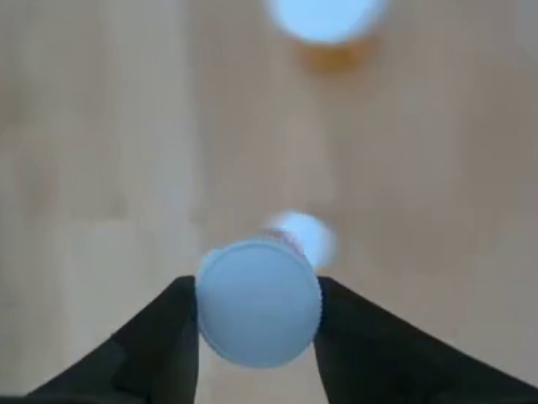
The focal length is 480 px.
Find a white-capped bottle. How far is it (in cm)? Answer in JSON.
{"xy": [258, 302], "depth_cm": 10.0}
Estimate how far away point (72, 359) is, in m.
0.299
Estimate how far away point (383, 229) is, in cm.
24.8
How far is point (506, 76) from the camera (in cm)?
23.1
